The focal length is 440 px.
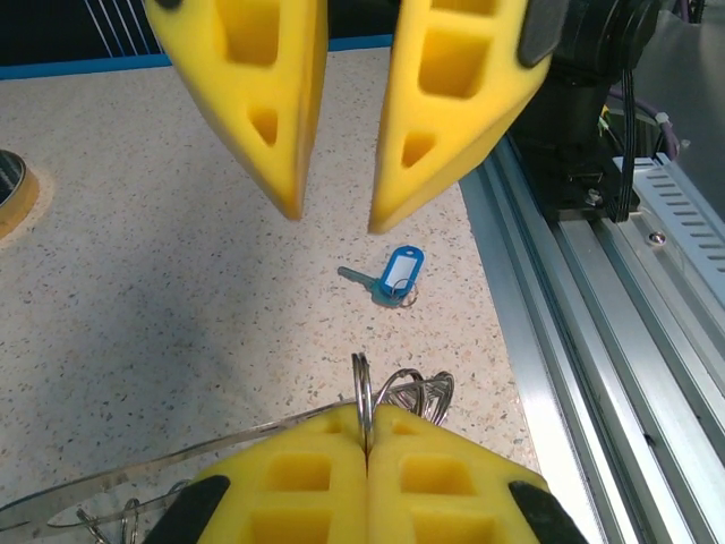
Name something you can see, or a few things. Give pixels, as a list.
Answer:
- keyring [360, 383]

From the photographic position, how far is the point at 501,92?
7.1 centimetres

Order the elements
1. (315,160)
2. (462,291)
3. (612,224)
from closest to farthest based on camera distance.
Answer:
1. (462,291)
2. (612,224)
3. (315,160)

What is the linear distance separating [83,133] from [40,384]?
1.035 ft

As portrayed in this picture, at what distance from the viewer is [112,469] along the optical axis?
225 millimetres

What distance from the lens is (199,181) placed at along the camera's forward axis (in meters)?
0.391

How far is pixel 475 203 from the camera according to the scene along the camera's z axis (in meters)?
0.352

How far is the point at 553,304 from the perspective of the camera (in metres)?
0.283

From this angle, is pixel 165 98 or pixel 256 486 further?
pixel 165 98

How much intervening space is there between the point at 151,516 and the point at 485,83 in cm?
23.6

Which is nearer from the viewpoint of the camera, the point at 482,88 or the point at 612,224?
the point at 482,88

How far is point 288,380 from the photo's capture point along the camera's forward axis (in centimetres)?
25.3

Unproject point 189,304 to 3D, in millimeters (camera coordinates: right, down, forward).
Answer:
(-116, 22, 296)

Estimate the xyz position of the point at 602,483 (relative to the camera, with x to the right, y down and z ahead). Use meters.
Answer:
(0.115, 0.102, 0.209)

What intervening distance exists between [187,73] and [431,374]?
0.691 ft

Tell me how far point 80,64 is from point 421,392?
0.681 metres

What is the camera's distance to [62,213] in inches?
14.75

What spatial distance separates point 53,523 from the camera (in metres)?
0.210
